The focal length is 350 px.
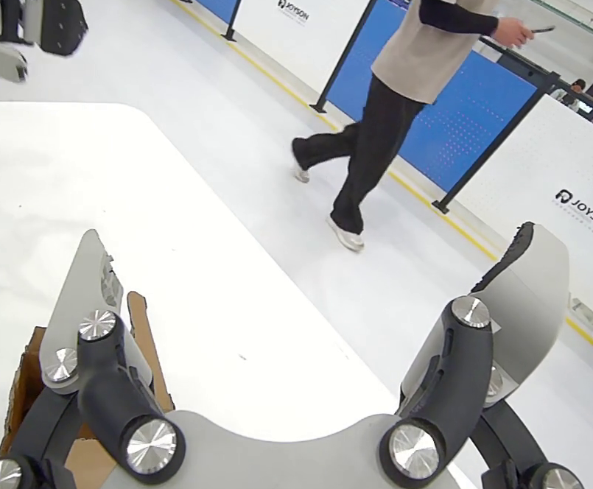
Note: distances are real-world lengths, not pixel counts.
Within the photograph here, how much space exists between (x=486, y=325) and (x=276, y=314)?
43.2 centimetres

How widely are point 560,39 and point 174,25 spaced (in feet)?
13.101

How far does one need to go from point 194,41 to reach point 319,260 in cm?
237.0

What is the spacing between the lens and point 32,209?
1.457 ft

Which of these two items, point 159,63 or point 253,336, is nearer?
point 253,336

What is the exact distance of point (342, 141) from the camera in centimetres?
176.7

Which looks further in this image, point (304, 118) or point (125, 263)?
point (304, 118)

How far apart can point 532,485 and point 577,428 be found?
2217mm

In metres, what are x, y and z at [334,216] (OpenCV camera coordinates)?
(0.161, -0.136, 1.824)

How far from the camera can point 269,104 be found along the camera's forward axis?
2.624 metres

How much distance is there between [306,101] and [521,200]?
184.9 cm

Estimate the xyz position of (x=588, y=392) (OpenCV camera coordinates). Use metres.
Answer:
(1.576, 0.814, 1.934)

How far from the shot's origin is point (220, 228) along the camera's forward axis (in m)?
0.566

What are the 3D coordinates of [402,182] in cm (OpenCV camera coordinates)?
(79.1, -47.4, 276.9)

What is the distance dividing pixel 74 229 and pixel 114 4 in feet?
10.401

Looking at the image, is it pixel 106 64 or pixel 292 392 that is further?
pixel 106 64

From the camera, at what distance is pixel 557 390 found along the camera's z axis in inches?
71.56

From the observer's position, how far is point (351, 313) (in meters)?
1.545

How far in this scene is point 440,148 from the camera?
2650mm

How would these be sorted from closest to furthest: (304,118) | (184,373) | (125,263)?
(184,373)
(125,263)
(304,118)

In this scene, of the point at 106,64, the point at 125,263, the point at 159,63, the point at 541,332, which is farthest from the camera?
the point at 159,63

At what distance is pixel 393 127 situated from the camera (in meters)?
1.432

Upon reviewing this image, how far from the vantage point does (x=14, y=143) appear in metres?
0.500
